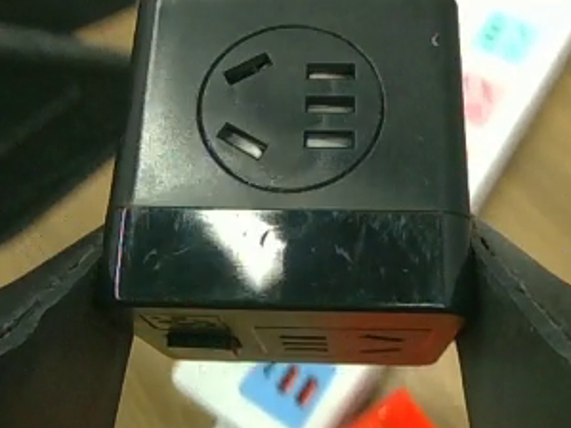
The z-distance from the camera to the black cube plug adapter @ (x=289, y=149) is 12 cm.
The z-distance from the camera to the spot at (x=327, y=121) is 12 cm.
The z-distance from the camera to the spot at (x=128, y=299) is 12 cm.
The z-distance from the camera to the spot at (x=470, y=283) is 12 cm.
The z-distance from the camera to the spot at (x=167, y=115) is 13 cm.
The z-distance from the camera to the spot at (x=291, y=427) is 34 cm.
